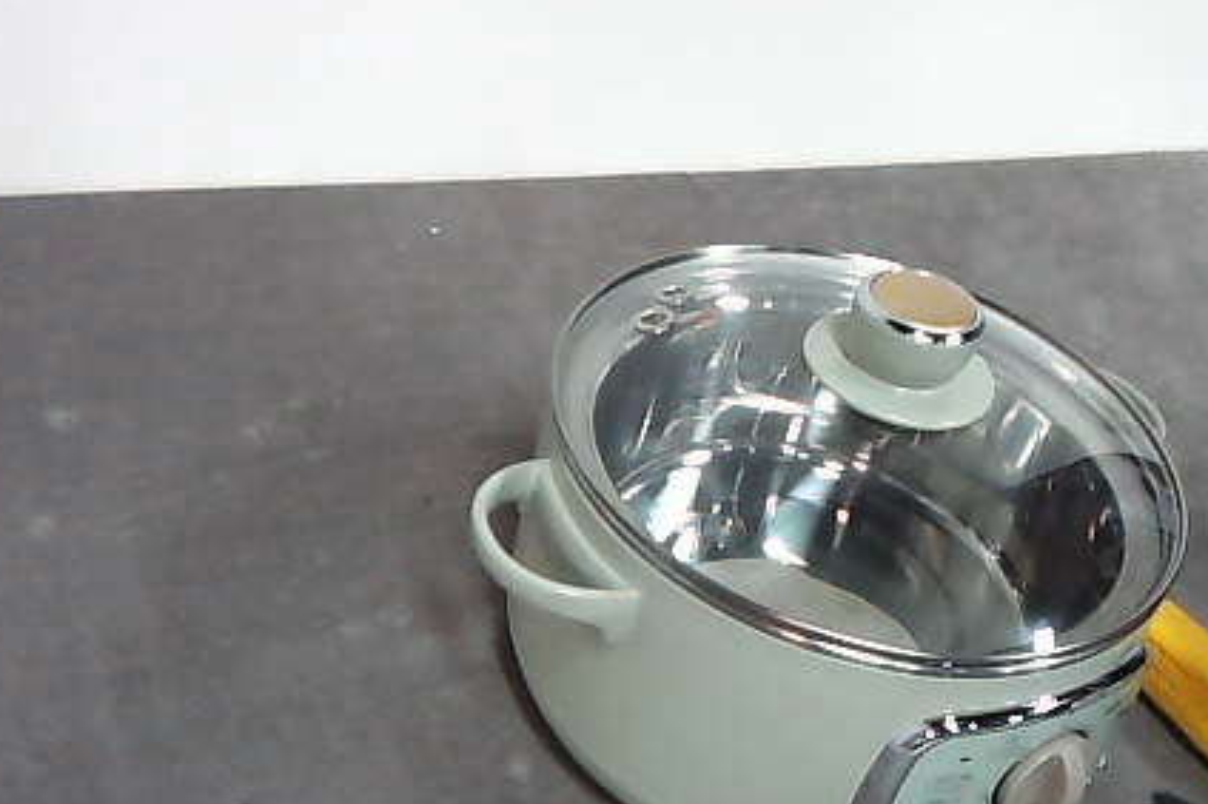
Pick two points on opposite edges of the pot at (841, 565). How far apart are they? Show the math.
True size ~ 21.8 cm
Opposite edges: (549, 416), (1112, 718)
Apparent size = sqrt((1112 - 549)**2 + (718 - 416)**2) = 639 px
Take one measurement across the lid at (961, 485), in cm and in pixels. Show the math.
True size ~ 23.8 cm
Opposite edges: (556, 373), (1182, 547)
Apparent size = sqrt((1182 - 556)**2 + (547 - 373)**2) = 650 px
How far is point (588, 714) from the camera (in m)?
0.466
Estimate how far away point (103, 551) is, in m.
0.542
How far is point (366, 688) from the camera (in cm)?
52.1
